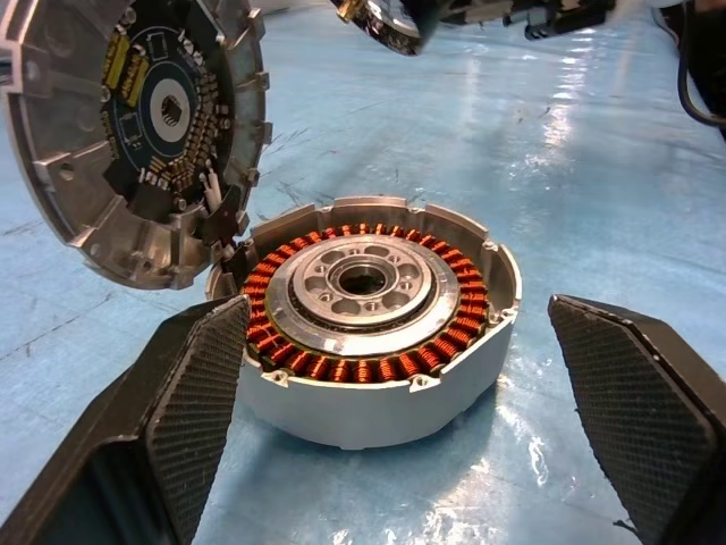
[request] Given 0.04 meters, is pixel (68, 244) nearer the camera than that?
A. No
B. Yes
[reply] A
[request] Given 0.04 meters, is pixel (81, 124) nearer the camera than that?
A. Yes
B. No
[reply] B
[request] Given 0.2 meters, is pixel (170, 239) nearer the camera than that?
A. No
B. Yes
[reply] B
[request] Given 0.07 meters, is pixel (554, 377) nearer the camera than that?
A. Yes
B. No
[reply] B
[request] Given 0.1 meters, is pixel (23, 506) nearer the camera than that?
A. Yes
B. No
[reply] A
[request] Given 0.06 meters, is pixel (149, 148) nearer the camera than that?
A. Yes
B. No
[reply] B
